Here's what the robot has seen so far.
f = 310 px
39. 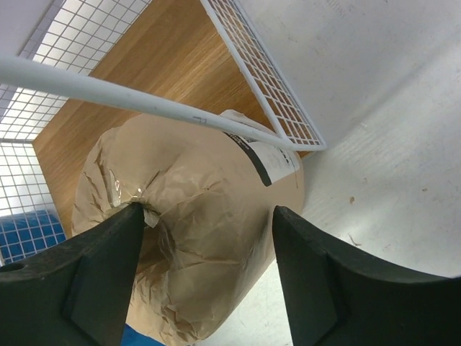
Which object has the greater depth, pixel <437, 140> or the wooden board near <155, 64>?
the wooden board near <155, 64>
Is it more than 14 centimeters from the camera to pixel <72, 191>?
yep
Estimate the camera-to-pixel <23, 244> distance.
31.8 centimeters
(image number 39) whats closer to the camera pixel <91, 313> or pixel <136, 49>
pixel <91, 313>
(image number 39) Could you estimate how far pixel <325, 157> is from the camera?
22.4 centimeters
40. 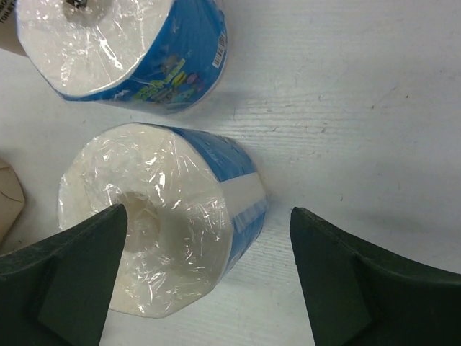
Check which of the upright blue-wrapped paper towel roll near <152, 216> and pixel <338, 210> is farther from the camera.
pixel <338, 210>
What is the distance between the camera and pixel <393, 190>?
22.6 centimeters
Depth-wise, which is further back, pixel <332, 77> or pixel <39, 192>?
pixel <39, 192>
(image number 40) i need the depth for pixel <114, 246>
12.7 centimeters
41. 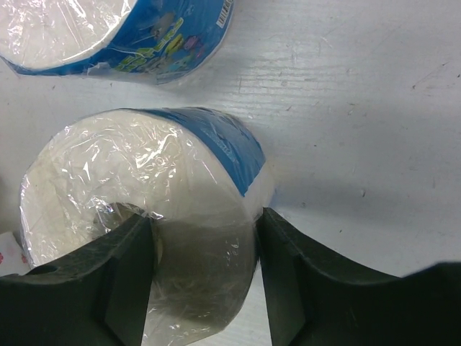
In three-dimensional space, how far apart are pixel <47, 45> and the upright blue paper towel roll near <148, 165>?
6.4 centimeters
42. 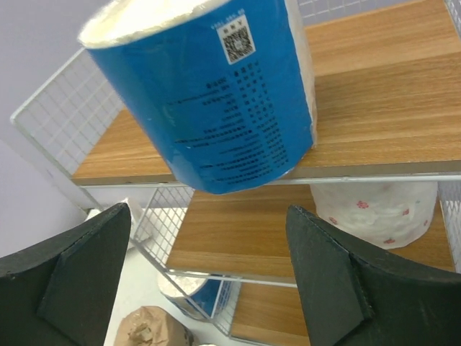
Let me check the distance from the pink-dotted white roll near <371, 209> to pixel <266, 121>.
14.8 centimeters
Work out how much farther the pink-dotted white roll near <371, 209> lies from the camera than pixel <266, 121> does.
10.0 centimeters
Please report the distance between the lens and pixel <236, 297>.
57.7 centimeters
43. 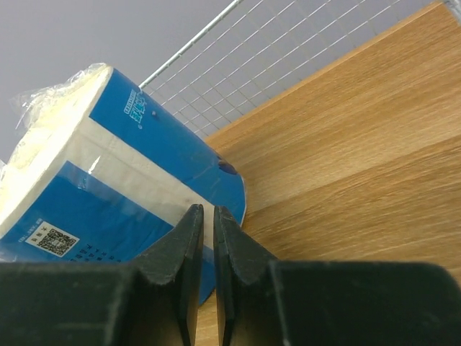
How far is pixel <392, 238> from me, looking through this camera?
12.0 centimeters
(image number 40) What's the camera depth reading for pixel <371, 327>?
7.6 centimeters
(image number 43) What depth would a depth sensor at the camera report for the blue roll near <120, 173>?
12.9 centimeters
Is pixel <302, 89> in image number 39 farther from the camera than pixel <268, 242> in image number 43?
yep
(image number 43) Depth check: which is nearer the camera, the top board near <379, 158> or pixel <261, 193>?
the top board near <379, 158>
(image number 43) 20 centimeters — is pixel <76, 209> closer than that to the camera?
yep
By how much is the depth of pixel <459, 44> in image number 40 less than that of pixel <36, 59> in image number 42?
32.5 centimeters
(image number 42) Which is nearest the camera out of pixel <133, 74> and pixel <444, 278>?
pixel <444, 278>
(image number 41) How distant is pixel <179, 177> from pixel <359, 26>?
14.5 centimeters
